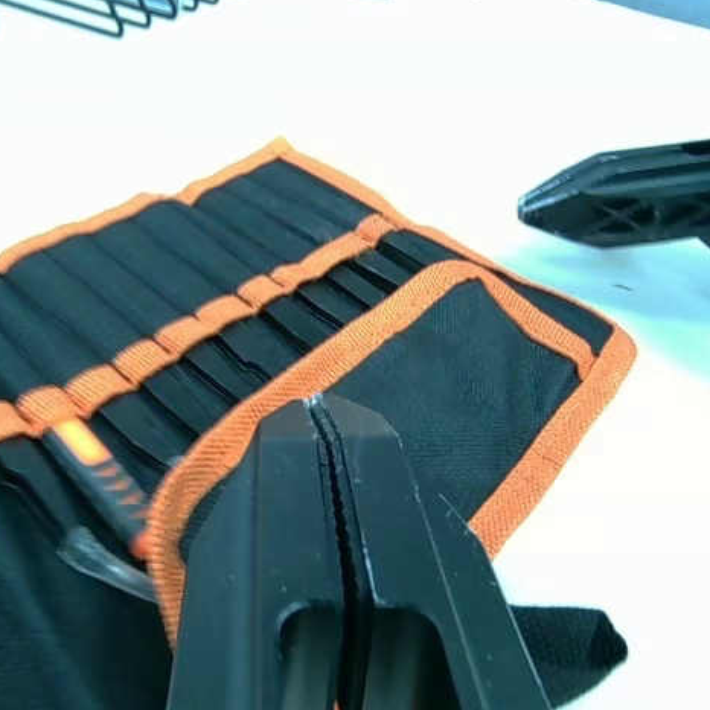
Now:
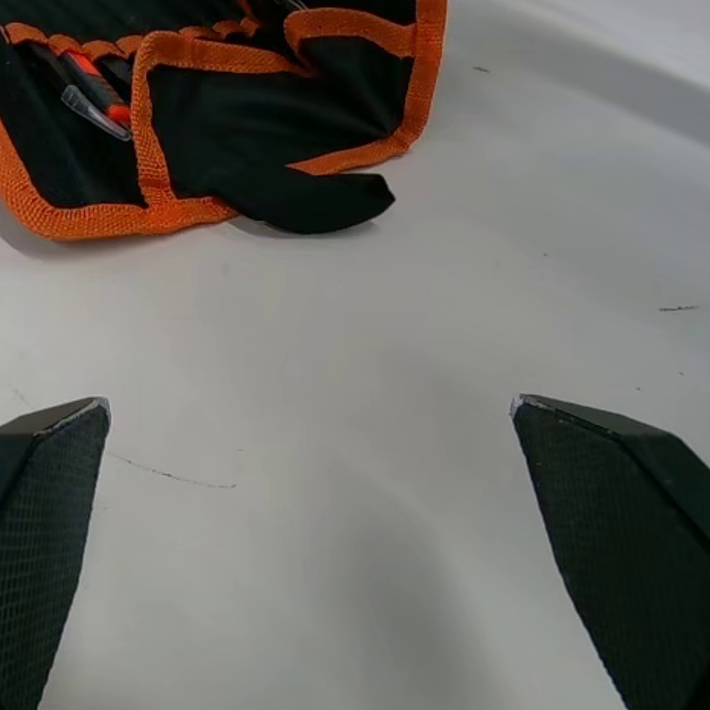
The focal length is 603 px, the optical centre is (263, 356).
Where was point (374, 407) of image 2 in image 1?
out of view
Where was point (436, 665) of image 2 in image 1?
out of view
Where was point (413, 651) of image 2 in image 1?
out of view
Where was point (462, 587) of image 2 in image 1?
out of view
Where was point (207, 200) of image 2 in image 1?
hidden
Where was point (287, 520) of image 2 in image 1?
out of view
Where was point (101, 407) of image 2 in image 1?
on the gripper
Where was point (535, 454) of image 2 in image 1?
on the gripper
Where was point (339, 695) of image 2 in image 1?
out of view
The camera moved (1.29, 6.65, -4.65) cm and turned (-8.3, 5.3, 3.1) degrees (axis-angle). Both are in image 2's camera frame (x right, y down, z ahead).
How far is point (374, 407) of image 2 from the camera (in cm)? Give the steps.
In image 1: out of view, so can't triangulate
Estimated depth ~ 15.8 cm
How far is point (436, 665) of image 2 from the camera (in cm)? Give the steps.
In image 1: out of view, so can't triangulate
Estimated depth ~ 11.7 cm
